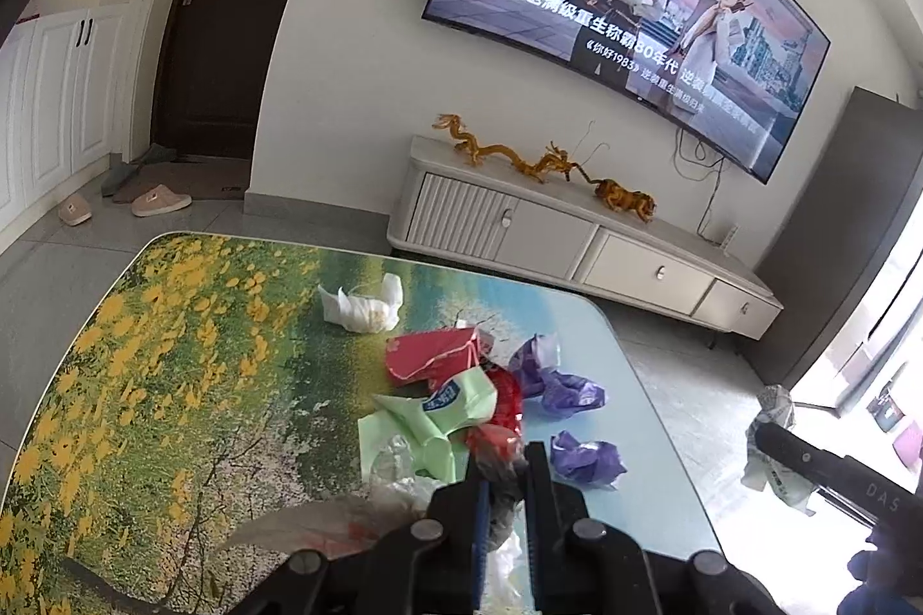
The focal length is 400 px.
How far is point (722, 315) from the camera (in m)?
1.598
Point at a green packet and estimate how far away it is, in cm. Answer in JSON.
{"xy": [429, 423], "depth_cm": 24.1}
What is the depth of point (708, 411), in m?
1.346
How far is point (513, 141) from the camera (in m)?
1.235
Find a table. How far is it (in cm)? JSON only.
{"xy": [190, 366], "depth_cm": 23.2}
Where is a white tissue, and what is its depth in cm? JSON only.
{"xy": [364, 308], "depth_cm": 31.4}
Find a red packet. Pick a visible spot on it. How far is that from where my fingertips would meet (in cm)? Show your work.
Where the fingertips would meet: pixel (507, 451), depth ≈ 13.1 cm
Red packet: pixel (436, 357), depth ≈ 27.8 cm
Ahead = object depth − fingertip depth = 27.8 − 13.1 = 14.7 cm
Right of the fingertips ≈ -5.1 cm
Down from the fingertips ≈ -2.9 cm
Total distance = √(ahead² + right² + down²) = √(14.7² + (-5.1)² + (-2.9)²) = 15.8 cm
